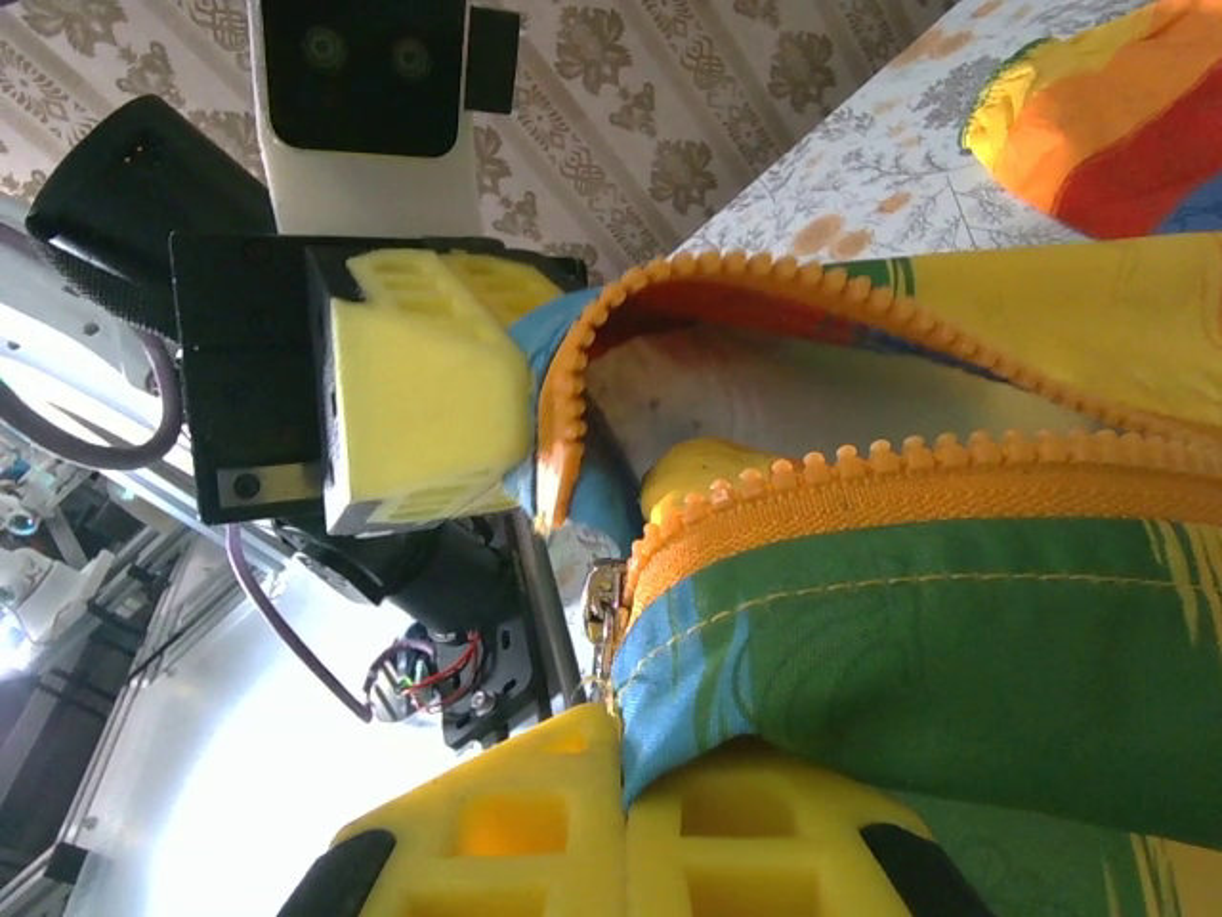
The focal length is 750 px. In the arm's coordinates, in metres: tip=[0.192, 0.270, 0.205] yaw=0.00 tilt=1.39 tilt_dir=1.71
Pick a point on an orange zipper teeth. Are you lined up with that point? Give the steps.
Orange zipper teeth: pixel (854, 300)
Where the gripper would land if lowered straight down: below the picture
Error right in the picture ~ 0.049 m
Error up in the picture ~ 0.043 m
Picture right, in the arm's axes = (cos(yaw), sin(yaw)) = (cos(0.00), sin(0.00)) = (1.000, 0.000)
Picture up, in the arm's axes = (-sin(yaw), cos(yaw)) = (0.000, 1.000)
Move = error right * picture right + error up * picture up = 0.049 * (1.000, 0.000) + 0.043 * (0.000, 1.000) = (0.049, 0.043) m
New position = tip + move = (0.192, 0.270) + (0.049, 0.043) = (0.241, 0.313) m
Distance to move = sqrt(0.049**2 + 0.043**2) = 0.065 m
Lined up (within 0.02 m)? 0.065 >= 0.02, so no
